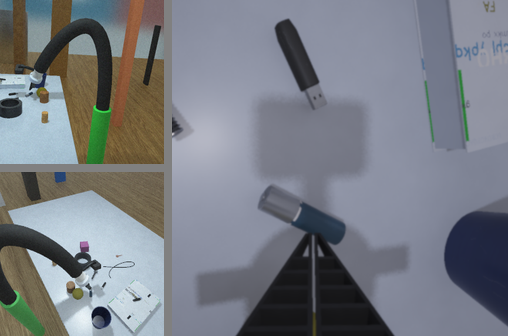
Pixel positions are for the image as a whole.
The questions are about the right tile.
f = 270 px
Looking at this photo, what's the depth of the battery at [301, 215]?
0.142 m
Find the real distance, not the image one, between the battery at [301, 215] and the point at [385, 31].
0.125 m
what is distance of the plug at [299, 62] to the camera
0.138 m
